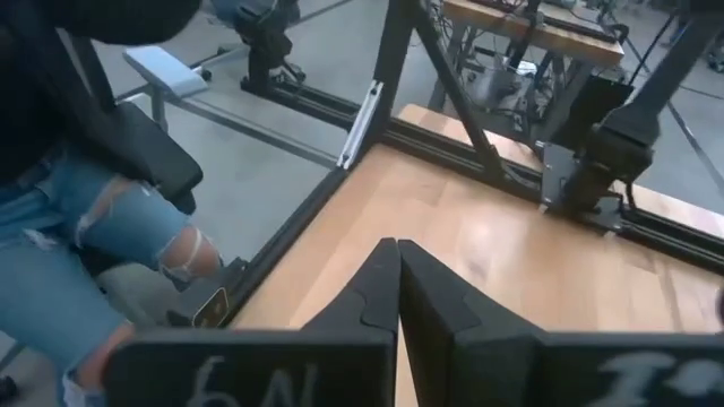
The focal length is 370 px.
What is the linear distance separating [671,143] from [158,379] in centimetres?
373.3

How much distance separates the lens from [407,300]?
0.087 meters

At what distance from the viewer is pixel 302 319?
0.383 m

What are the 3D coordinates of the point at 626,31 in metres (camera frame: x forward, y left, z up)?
(1.654, -1.207, 0.778)

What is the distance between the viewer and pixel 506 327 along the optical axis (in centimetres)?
5.9

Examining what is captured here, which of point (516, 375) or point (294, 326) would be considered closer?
point (516, 375)

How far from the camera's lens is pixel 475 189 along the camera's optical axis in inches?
23.72

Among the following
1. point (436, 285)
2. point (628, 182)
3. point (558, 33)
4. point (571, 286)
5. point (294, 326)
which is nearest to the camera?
point (436, 285)

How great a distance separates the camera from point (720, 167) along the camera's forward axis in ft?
8.648

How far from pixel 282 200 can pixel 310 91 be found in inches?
40.92

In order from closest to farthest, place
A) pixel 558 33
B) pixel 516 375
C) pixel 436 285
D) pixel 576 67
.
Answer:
pixel 516 375
pixel 436 285
pixel 558 33
pixel 576 67

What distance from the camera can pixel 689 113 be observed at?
3.326 meters

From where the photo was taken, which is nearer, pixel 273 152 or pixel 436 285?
pixel 436 285

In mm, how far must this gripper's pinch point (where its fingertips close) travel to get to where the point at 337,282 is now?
326

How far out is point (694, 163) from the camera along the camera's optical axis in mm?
2640

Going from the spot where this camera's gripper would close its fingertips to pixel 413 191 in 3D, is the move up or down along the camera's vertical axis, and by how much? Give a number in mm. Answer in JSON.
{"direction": "up", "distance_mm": 35}

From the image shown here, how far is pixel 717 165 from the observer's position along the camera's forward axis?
2.657m

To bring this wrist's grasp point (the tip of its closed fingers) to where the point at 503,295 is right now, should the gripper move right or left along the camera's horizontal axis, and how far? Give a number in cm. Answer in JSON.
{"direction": "right", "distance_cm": 16.6}

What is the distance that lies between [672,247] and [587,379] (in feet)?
2.265

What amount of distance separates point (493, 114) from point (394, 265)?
2669mm

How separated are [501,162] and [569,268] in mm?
191

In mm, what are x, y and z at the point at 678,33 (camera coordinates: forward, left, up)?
(515, -449, 239)

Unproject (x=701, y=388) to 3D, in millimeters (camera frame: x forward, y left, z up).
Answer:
(36, -33, -18)

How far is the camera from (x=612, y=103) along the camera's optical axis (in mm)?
1932

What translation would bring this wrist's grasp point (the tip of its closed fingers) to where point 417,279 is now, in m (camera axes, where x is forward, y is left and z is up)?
(-0.030, -0.002, 0.002)

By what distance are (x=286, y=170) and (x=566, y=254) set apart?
150.7 cm

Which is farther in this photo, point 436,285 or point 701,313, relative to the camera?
point 701,313
